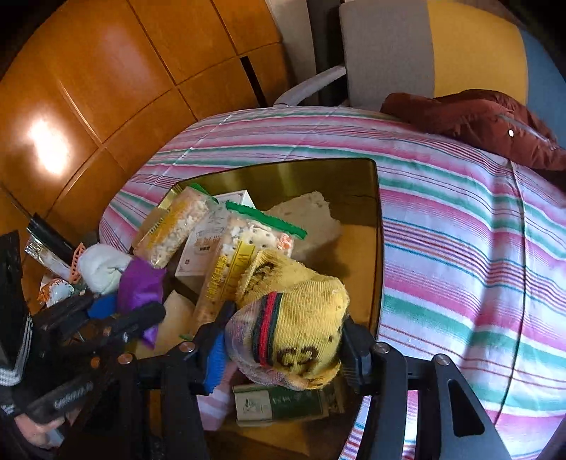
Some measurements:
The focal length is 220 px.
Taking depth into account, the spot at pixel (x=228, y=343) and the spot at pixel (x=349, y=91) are 1000 millimeters apart.
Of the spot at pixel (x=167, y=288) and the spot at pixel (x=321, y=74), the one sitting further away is the spot at pixel (x=321, y=74).
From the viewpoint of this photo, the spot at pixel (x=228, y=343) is 88 millimeters away.
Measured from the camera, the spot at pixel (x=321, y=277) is 104 millimeters away.
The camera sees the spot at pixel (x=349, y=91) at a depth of 720 millimeters.
